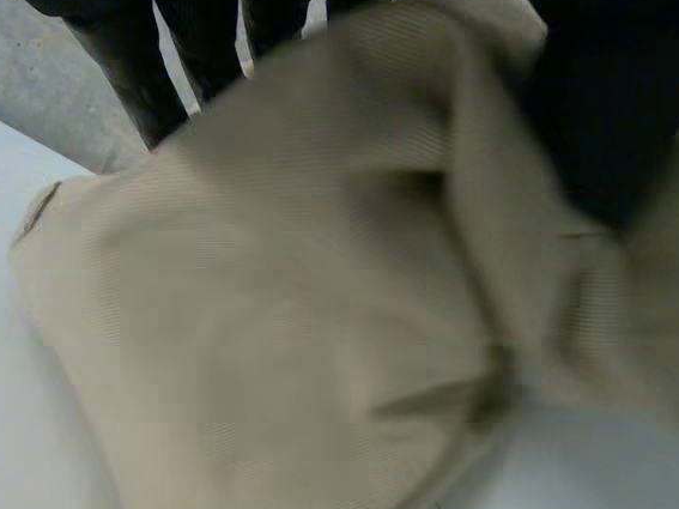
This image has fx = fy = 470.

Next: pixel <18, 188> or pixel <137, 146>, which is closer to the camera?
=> pixel <18, 188>
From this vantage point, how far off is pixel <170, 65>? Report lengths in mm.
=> 471 mm
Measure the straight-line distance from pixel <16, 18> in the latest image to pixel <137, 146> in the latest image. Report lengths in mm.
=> 144 mm
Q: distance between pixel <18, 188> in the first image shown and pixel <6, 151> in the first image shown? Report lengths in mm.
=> 51 mm
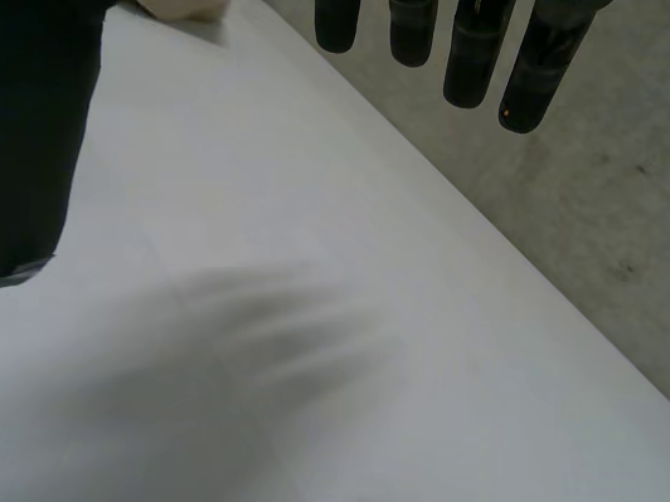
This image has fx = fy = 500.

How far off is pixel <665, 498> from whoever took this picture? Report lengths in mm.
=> 389 mm
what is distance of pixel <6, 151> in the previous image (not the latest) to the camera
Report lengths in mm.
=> 416 mm
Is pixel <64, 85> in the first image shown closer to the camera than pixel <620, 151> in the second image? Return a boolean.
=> true
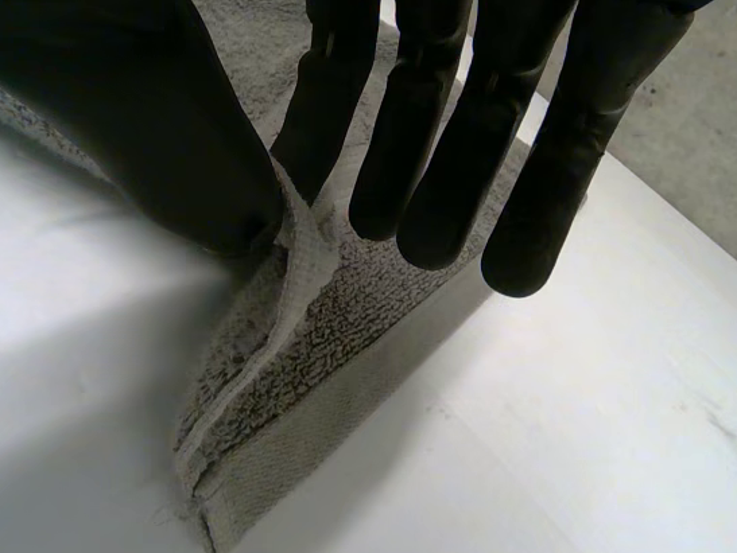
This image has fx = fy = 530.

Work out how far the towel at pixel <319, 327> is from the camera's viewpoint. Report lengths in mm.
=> 183 mm
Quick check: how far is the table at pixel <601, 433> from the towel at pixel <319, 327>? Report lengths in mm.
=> 134 mm
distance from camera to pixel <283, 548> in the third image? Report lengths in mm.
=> 129 mm
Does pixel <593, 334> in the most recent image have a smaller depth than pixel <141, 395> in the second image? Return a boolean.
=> false
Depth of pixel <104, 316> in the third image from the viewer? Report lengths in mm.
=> 146 mm
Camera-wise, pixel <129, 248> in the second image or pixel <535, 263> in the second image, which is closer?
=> pixel <129, 248> in the second image
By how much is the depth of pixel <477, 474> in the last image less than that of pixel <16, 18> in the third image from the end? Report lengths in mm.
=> 248 mm
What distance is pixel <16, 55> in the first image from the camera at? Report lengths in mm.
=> 435 mm
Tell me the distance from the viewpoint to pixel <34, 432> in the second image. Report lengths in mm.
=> 156 mm
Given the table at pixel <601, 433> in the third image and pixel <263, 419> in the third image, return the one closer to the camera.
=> pixel <263, 419> in the third image
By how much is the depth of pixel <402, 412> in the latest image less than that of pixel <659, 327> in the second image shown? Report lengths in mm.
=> 413 mm
